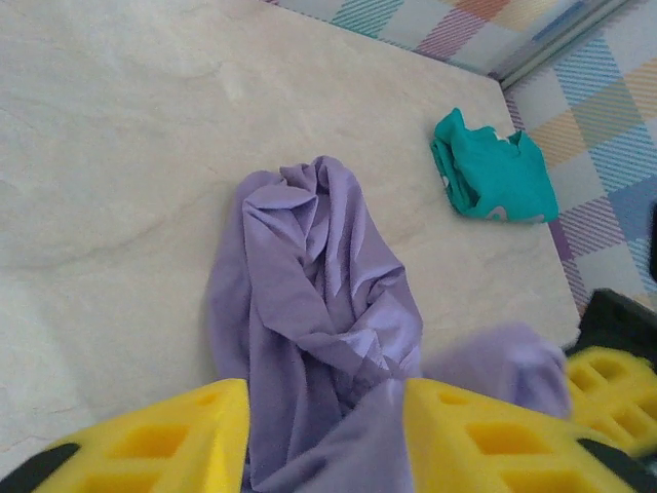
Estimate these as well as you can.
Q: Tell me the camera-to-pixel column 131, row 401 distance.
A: about 302 mm
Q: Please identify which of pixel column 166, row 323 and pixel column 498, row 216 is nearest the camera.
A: pixel column 166, row 323
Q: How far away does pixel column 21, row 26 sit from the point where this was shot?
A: about 349 mm
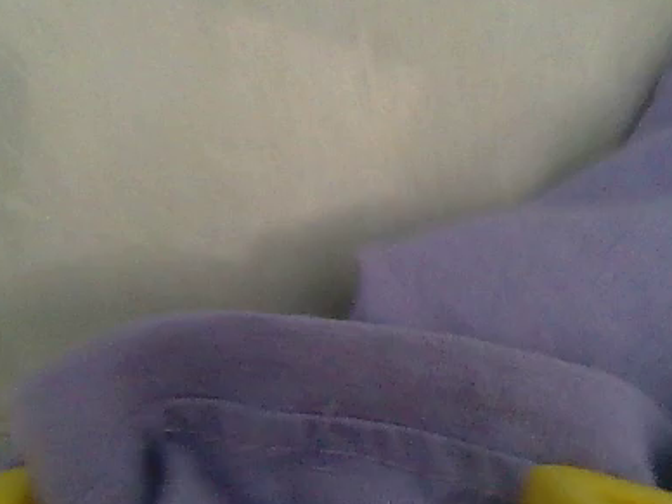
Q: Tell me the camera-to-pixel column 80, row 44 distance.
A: about 90 mm
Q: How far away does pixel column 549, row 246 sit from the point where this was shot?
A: about 112 mm
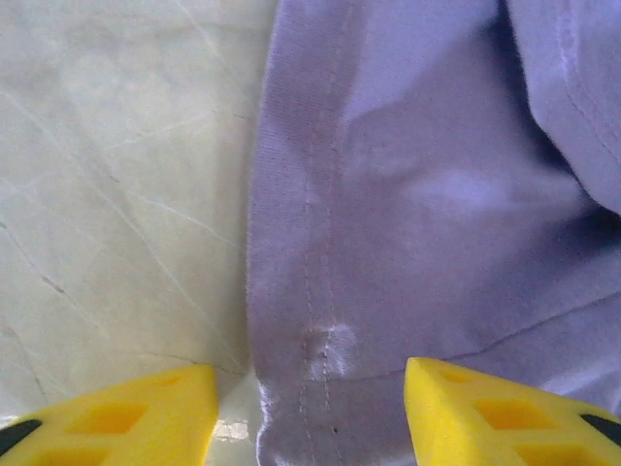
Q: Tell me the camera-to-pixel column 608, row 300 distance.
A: about 115 mm
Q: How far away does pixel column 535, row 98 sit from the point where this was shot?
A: about 113 mm
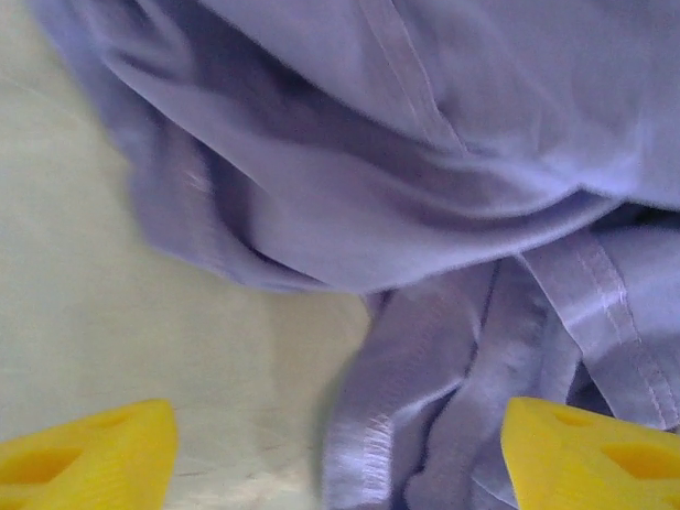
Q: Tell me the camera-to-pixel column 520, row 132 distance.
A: about 115 mm
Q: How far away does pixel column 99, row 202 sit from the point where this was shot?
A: about 126 mm
